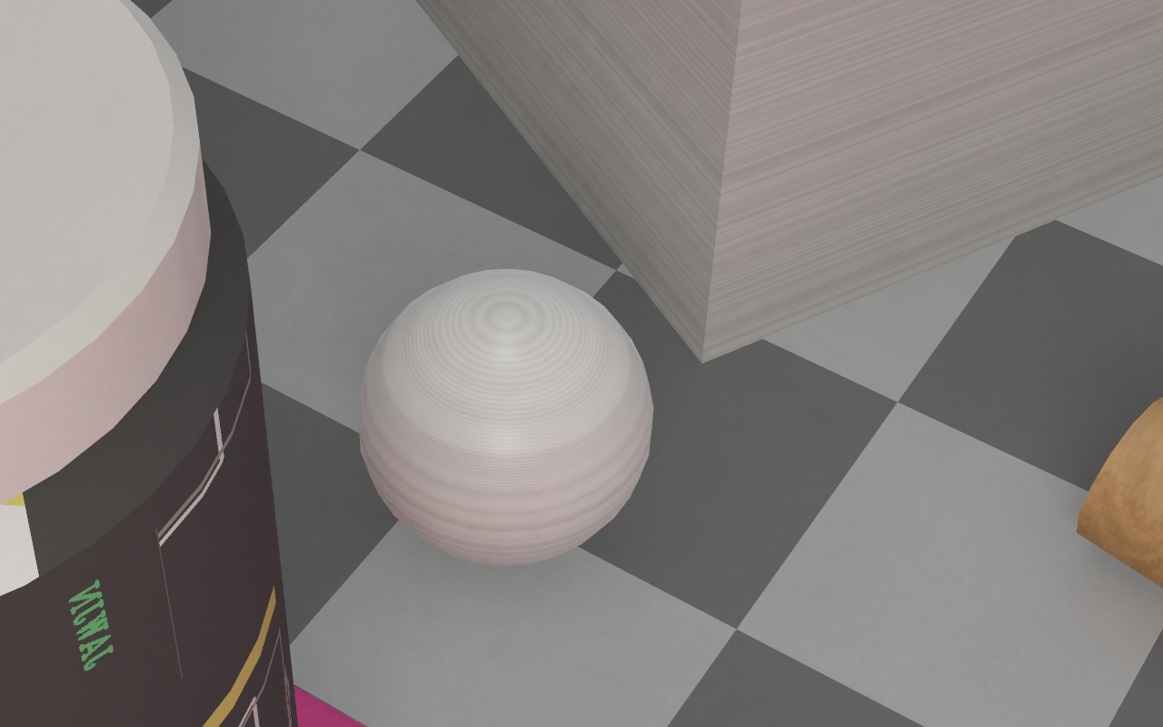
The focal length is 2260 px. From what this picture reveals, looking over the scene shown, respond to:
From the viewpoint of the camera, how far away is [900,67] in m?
0.338

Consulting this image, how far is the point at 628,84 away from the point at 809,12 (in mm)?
42

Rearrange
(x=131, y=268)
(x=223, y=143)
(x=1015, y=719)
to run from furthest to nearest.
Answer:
(x=223, y=143)
(x=1015, y=719)
(x=131, y=268)

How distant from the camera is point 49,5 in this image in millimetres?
204

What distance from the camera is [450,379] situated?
0.309 meters

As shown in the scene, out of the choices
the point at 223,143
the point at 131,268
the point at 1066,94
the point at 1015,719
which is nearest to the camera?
the point at 131,268

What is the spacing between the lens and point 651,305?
373mm

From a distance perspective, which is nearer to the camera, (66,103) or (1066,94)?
(66,103)

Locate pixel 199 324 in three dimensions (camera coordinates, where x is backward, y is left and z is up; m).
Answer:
(-0.201, 0.034, 0.003)

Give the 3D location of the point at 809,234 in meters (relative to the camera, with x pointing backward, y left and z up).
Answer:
(-0.356, -0.036, 0.020)

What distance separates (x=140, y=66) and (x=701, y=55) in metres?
0.141

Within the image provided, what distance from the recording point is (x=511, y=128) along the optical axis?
401mm

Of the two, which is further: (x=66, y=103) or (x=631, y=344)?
(x=631, y=344)

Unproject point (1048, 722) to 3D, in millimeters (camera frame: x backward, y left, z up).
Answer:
(-322, -66, -51)

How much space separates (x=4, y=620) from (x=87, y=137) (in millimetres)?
41

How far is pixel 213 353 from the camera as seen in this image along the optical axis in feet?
0.660

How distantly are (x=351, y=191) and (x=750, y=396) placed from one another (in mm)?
80

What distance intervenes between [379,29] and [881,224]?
0.108m

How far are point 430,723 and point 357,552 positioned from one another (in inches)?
1.27

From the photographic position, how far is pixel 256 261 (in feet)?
1.237

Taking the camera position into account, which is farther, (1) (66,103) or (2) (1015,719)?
(2) (1015,719)

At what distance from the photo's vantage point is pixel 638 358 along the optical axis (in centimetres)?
32.4

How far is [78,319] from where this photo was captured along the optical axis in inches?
7.06
